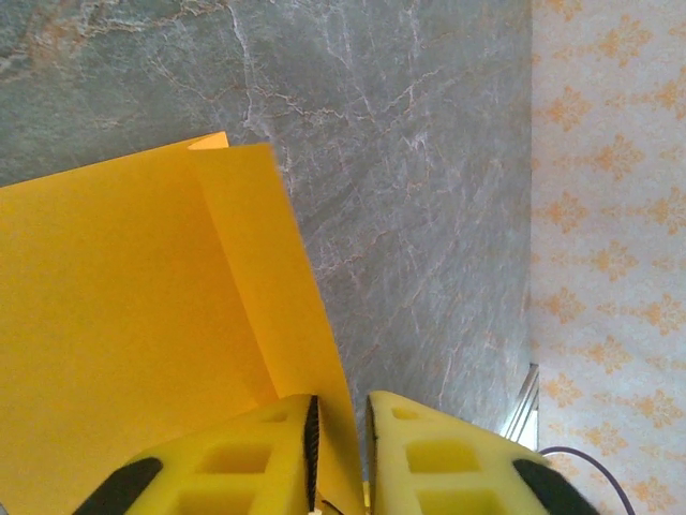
Q1. Approach-axis distance from fingertips to the paper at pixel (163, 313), please. I need it in cm. Use a full sentence.
A1. Projected onto the approach axis, the distance from the fingertips to the paper comes to 2.9 centimetres.

Q2. Sideways adjustment for the paper in cm? Use a full sentence.
A2. Relative to the jaws, the side-to-side position of the paper is 5.0 centimetres to the left.

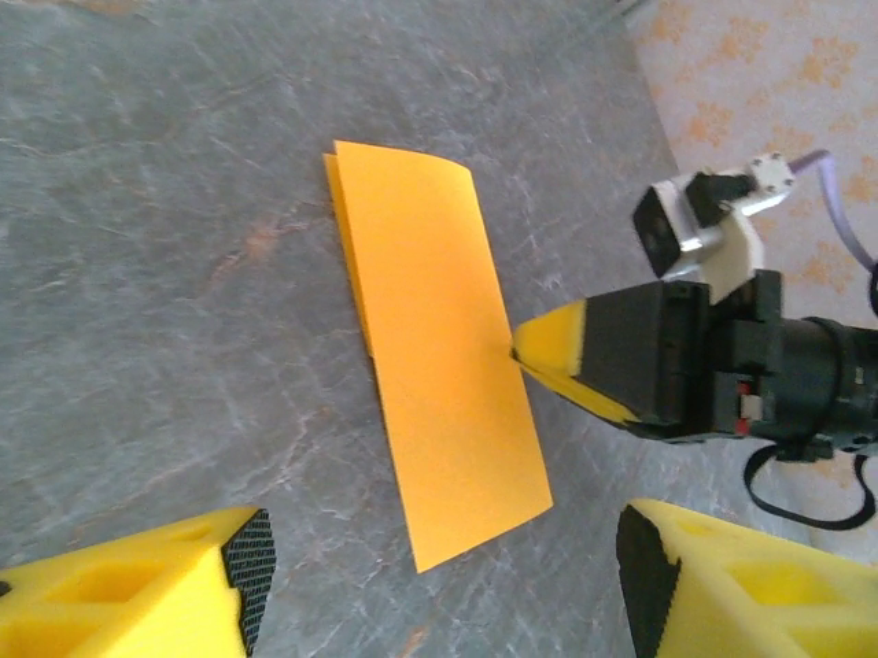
Q3. Approach-axis distance from fingertips to the paper at pixel (464, 446), please. I need it in cm. Use a full sentence.
A3. Projected onto the approach axis, the distance from the fingertips to the paper at pixel (464, 446) comes to 13.8 centimetres.

Q4. Sideways adjustment for the paper at pixel (464, 446) in cm? Use a full sentence.
A4. Relative to the jaws, the side-to-side position of the paper at pixel (464, 446) is 1.2 centimetres to the right.

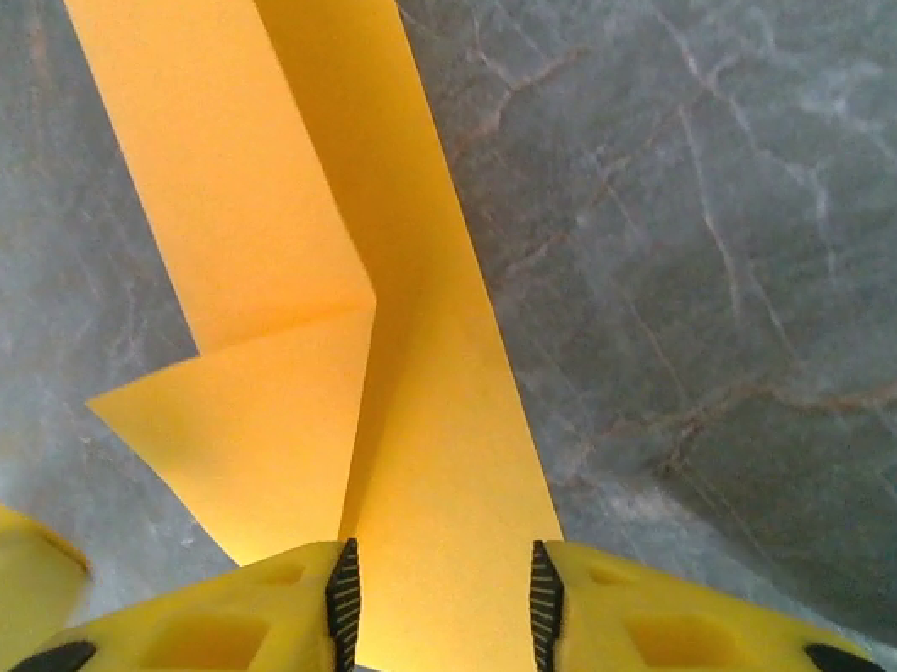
Q5. Approach-axis distance from fingertips to the paper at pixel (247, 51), please. I need it in cm. Use a full sentence.
A5. Projected onto the approach axis, the distance from the fingertips to the paper comes to 6.8 centimetres.

Q6. Sideways adjustment for the paper in cm? Use a full sentence.
A6. Relative to the jaws, the side-to-side position of the paper is 3.8 centimetres to the left.

